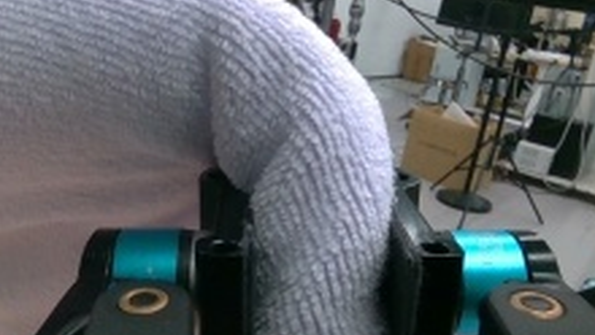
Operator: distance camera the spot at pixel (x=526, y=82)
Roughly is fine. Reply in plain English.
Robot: Depth: 3.7 m.
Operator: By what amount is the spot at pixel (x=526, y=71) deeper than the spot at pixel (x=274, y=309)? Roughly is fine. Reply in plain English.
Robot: Approximately 4.0 m.
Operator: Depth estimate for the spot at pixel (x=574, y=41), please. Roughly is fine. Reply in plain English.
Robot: Depth: 3.9 m.
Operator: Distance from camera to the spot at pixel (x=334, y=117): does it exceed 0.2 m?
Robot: No.
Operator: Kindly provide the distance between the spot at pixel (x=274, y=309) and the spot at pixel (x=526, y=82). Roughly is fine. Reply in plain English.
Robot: They're about 3.9 m apart.
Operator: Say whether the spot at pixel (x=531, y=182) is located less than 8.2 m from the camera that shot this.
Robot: Yes.
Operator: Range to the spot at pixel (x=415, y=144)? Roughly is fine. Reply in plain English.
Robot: About 3.3 m from the camera.
